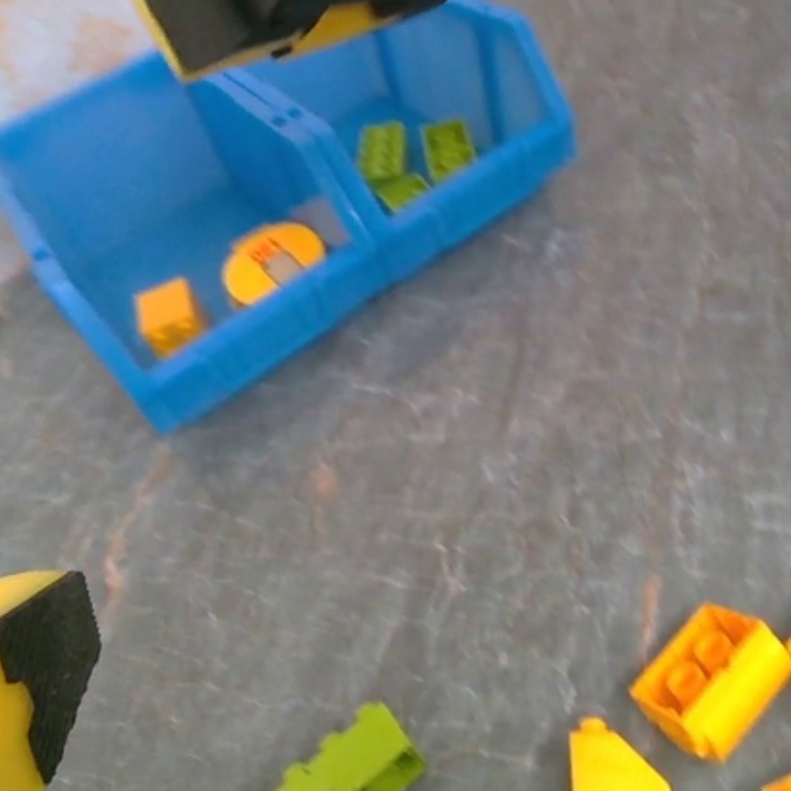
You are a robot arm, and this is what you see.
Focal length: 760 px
Two claims: the green lego at (x=373, y=757) is to the left of the orange lego at (x=724, y=666), or the green lego at (x=373, y=757) is to the right of the orange lego at (x=724, y=666), from the camera's view. Which direction appears in the true claim: left or right?

Left

Panning a tight window horizontally from the orange lego at (x=724, y=666) toward the green lego at (x=373, y=757): is that a pan to the left or right?

Left

